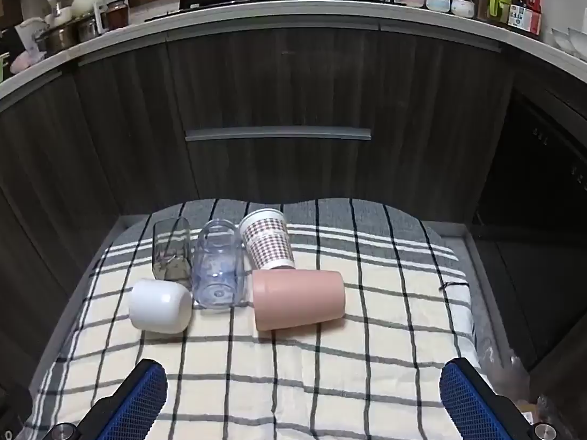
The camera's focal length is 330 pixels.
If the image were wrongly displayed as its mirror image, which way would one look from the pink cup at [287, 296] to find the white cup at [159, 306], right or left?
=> right
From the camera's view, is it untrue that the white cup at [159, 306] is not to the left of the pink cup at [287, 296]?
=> yes
